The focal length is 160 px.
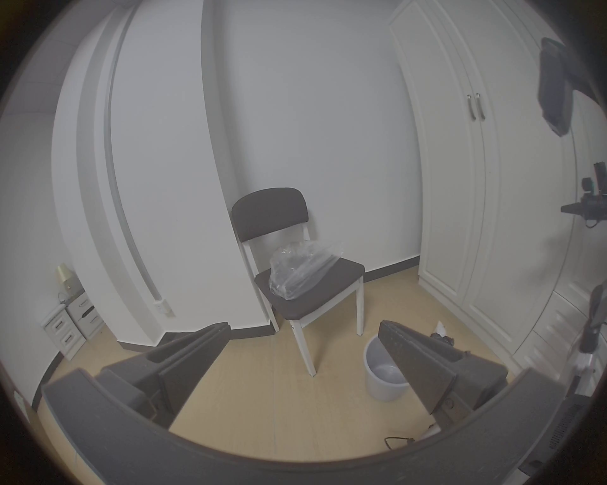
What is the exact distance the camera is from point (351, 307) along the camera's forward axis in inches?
39.85

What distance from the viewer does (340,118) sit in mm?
820

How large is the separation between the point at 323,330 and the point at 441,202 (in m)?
0.973

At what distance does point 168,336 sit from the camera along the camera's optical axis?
2.794 ft

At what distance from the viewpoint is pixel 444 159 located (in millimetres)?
598

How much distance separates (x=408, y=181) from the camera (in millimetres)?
998

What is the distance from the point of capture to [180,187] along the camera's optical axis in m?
0.595

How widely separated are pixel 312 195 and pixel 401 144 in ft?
2.364

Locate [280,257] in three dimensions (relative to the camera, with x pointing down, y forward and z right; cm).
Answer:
(5.6, 63.1, -9.0)

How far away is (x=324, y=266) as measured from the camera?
25.51 inches

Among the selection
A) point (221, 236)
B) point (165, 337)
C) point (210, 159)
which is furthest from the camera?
point (165, 337)

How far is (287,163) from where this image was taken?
0.879m

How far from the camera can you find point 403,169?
0.967 m

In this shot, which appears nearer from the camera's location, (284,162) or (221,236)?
(221,236)

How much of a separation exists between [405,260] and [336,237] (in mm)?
657

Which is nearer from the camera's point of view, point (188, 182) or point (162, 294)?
point (188, 182)

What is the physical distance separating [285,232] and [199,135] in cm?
68.6

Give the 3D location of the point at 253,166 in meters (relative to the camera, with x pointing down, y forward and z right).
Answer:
(-0.439, 0.860, -0.289)

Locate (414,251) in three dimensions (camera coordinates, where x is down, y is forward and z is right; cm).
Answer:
(7.1, 120.0, 92.1)

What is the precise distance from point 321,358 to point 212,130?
1.198 m

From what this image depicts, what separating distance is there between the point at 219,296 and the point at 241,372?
42.6cm

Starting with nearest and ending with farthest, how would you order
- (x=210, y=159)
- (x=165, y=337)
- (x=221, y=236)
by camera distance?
(x=210, y=159), (x=221, y=236), (x=165, y=337)

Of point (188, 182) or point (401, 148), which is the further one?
point (401, 148)
